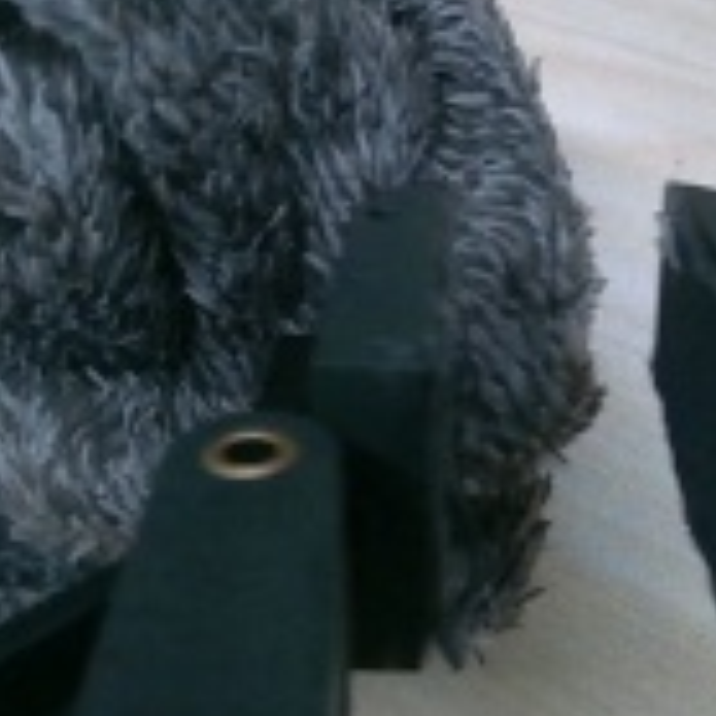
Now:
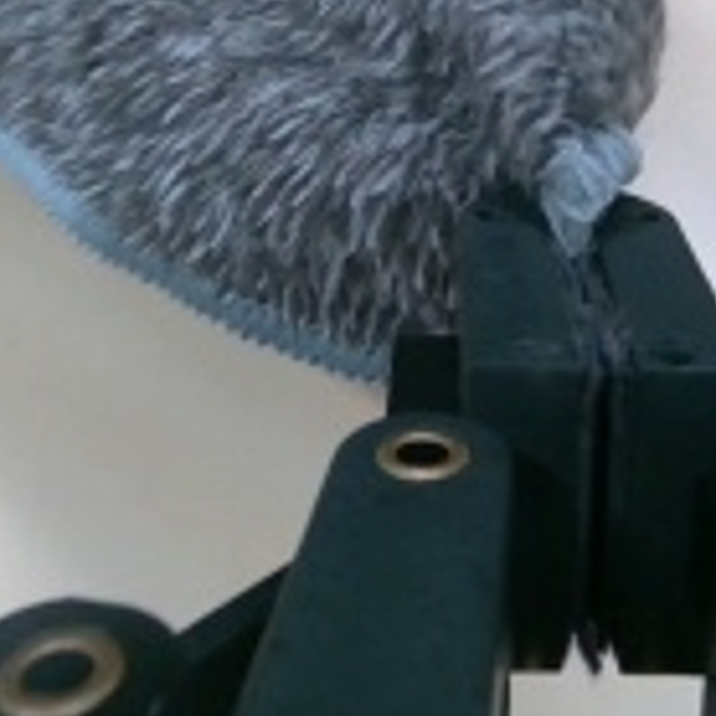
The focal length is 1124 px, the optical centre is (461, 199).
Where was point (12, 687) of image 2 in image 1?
on the gripper
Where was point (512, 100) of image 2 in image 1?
moved
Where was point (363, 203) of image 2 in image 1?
moved
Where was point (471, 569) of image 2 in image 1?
on the gripper
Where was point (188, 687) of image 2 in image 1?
on the gripper
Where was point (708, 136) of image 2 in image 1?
out of view
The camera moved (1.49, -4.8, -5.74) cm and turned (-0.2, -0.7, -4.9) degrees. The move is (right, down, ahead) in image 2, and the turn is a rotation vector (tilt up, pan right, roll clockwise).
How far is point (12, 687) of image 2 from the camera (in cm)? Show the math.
In image 1: it moves with the camera, so can't triangulate
Estimated depth ≈ 5.5 cm
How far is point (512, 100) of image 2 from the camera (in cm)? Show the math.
In image 1: it moved, so can't triangulate
Estimated depth ≈ 10.8 cm
